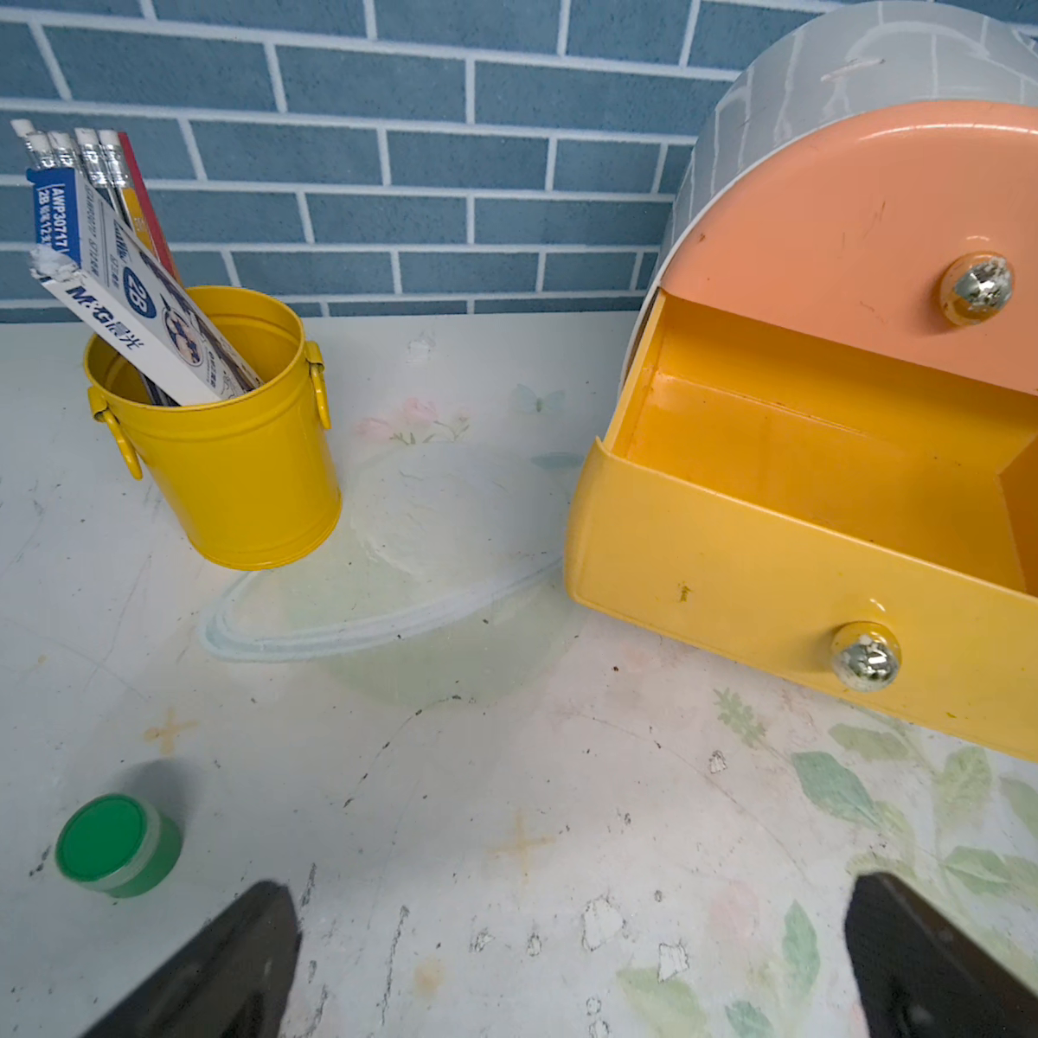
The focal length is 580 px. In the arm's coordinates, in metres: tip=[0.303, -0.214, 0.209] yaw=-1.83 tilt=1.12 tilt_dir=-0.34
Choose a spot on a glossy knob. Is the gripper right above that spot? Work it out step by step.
Glossy knob: pixel (865, 654)
Where the gripper would land: (498, 973)
Error right in the picture ≈ 0.108 m
Error up in the picture ≈ 0.076 m
Picture right, in the arm's axes = (cos(yaw), sin(yaw)) = (cos(-1.83), sin(-1.83)) = (-0.256, -0.967)
Picture up, in the arm's axes = (-sin(yaw), cos(yaw)) = (0.967, -0.256)
Move = error right × picture right + error up × picture up = 0.108 × (-0.256, -0.967) + 0.076 × (0.967, -0.256) = (0.046, -0.124) m
New position = tip + move = (0.303, -0.214) + (0.046, -0.124) = (0.349, -0.338) m
Length of the move = √(0.046² + (-0.124)²) = 0.132 m
Lined up (within 0.02 m)? 0.132 ≥ 0.02, so no
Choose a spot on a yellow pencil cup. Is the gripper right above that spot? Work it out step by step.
Yellow pencil cup: pixel (237, 459)
Where the gripper would land: (498, 973)
Error right in the picture ≈ -0.148 m
Error up in the picture ≈ 0.192 m
Picture right, in the arm's axes = (cos(yaw), sin(yaw)) = (cos(-1.83), sin(-1.83)) = (-0.256, -0.967)
Picture up, in the arm's axes = (-sin(yaw), cos(yaw)) = (0.967, -0.256)
Move = error right × picture right + error up × picture up = -0.148 × (-0.256, -0.967) + 0.192 × (0.967, -0.256) = (0.224, 0.094) m
New position = tip + move = (0.303, -0.214) + (0.224, 0.094) = (0.527, -0.120) m
Length of the move = √(0.224² + 0.094²) = 0.243 m
Lined up (within 0.02 m)? 0.243 ≥ 0.02, so no
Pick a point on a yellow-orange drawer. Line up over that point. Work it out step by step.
Yellow-orange drawer: pixel (813, 484)
Where the gripper would land: (498, 973)
Error right in the picture ≈ 0.146 m
Error up in the picture ≈ 0.196 m
Picture right, in the arm's axes = (cos(yaw), sin(yaw)) = (cos(-1.83), sin(-1.83)) = (-0.256, -0.967)
Picture up, in the arm's axes = (-sin(yaw), cos(yaw)) = (0.967, -0.256)
Move = error right × picture right + error up × picture up = 0.146 × (-0.256, -0.967) + 0.196 × (0.967, -0.256) = (0.152, -0.191) m
New position = tip + move = (0.303, -0.214) + (0.152, -0.191) = (0.455, -0.405) m
Length of the move = √(0.152² + (-0.191)²) = 0.244 m
Lined up already (within 0.02 m)? 0.244 ≥ 0.02, so no
